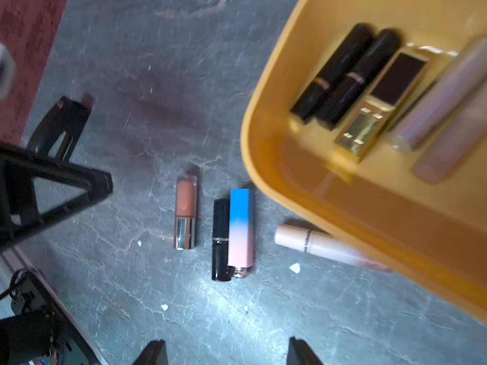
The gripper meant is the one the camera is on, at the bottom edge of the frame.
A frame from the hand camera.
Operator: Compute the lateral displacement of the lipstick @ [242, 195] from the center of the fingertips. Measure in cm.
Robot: 1.6 cm right
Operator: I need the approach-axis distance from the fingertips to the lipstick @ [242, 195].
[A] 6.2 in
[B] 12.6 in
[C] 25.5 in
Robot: [A]
